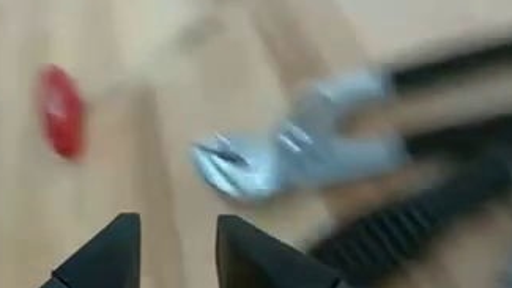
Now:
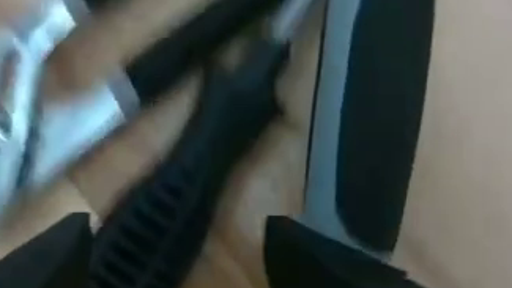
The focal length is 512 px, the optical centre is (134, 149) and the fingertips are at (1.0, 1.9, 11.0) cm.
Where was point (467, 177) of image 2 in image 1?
out of view
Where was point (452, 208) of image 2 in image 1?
out of view
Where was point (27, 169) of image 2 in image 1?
[297, 173]
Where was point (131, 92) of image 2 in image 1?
[404, 151]
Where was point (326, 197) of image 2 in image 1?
out of view
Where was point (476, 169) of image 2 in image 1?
out of view
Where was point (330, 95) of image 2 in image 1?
out of view
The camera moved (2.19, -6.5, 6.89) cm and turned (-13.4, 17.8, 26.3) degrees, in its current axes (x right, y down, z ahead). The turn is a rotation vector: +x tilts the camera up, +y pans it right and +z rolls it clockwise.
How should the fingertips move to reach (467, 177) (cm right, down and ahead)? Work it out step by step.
In image 1: out of view, so can't triangulate
Estimated depth ≈ 12.1 cm
Right of the camera = (x - centre x) · depth / focal length = (467 - 134) · 12.1 / 512 = 7.9 cm
Down from the camera = (y - centre y) · depth / focal length = (177 - 149) · 12.1 / 512 = 0.7 cm
Offset = (right, down, depth) - fingertips = (7.9, 0.7, 12.1) - (1.0, 1.9, 11.0) = (6.9, -1.2, 1.1) cm
Would the fingertips close on that exact spot? no
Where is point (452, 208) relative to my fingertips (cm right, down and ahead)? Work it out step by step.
In image 1: out of view, so can't triangulate
Estimated depth ≈ 12.2 cm
Right of the camera = (x - centre x) · depth / focal length = (452 - 134) · 12.2 / 512 = 7.6 cm
Down from the camera = (y - centre y) · depth / focal length = (208 - 149) · 12.2 / 512 = 1.4 cm
Offset = (right, down, depth) - fingertips = (7.6, 1.4, 12.2) - (1.0, 1.9, 11.0) = (6.6, -0.5, 1.2) cm
Would the fingertips close on that exact spot? no
